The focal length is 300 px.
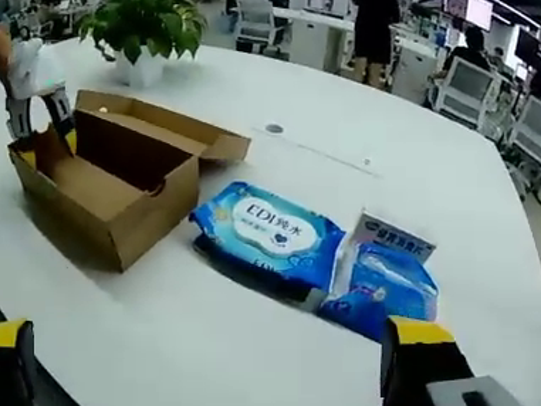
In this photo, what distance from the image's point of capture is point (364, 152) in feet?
2.045

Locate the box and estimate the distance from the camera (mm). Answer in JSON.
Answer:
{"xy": [124, 173], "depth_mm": 452}

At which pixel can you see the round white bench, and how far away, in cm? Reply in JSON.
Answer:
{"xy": [217, 355], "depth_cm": 27.2}

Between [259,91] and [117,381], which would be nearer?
[117,381]

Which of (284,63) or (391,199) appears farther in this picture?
(284,63)

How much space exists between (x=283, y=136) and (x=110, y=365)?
1.712 feet

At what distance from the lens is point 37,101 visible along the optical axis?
2.145ft

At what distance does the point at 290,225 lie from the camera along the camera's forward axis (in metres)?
0.372

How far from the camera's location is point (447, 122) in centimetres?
90.9

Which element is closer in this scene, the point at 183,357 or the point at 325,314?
the point at 183,357

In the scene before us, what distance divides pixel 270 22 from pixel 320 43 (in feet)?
2.001

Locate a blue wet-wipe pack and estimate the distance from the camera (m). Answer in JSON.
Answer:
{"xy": [269, 232], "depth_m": 0.357}

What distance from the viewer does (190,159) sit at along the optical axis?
363mm

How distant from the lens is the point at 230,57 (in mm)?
1075

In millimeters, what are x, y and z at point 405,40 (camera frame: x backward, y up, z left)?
(-2691, 1705, -1572)

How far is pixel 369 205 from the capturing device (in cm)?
49.1

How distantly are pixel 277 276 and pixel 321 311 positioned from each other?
0.226ft

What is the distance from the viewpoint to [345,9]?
173.45 inches

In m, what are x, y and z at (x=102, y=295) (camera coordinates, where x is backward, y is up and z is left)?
(-0.292, -0.110, 0.187)

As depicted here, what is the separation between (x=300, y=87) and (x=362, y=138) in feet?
1.038
